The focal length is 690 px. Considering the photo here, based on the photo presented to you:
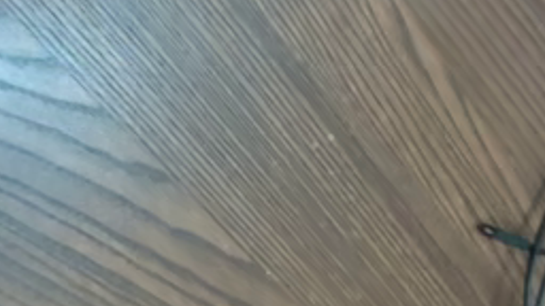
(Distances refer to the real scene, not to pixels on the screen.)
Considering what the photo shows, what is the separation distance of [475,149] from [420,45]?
82 mm

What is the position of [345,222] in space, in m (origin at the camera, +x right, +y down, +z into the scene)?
(0.039, 0.039, 0.405)

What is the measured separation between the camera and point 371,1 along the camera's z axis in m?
0.392

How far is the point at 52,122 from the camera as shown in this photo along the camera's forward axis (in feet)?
0.977

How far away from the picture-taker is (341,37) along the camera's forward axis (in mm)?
384

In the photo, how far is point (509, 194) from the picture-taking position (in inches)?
18.93

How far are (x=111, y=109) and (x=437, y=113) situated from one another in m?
0.206

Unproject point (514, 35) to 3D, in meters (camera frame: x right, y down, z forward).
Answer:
(0.144, -0.072, 0.460)

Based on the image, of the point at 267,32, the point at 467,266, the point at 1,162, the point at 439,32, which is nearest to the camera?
the point at 1,162

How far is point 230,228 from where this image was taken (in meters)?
0.361

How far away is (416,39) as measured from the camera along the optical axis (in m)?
0.414

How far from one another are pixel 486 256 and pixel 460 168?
6.6cm

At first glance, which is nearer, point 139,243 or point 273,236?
point 139,243

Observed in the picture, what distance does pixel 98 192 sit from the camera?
0.315 metres

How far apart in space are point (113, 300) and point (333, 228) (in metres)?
0.134

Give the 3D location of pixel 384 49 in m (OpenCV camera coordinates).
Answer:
(0.059, -0.056, 0.402)

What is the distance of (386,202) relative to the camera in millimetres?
420

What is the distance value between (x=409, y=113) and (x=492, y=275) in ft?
0.449

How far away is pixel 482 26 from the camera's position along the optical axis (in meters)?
0.444

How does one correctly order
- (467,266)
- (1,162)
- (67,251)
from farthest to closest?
(467,266), (67,251), (1,162)

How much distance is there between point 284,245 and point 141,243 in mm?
86

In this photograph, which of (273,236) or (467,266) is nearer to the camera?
(273,236)
